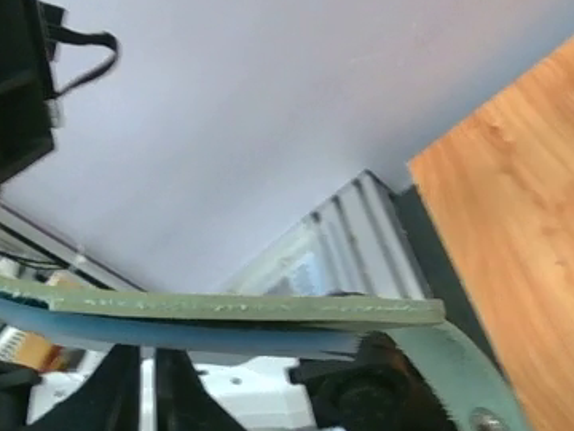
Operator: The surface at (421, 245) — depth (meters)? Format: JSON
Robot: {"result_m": 0.675}
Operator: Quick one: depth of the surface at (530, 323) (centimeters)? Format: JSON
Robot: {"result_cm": 54.0}
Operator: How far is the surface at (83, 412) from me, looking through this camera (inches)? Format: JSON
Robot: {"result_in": 3.7}
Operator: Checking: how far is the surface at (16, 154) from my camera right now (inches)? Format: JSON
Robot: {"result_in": 8.3}
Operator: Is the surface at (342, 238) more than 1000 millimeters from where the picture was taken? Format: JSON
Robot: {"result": false}
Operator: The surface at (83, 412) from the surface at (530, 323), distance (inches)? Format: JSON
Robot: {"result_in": 19.5}
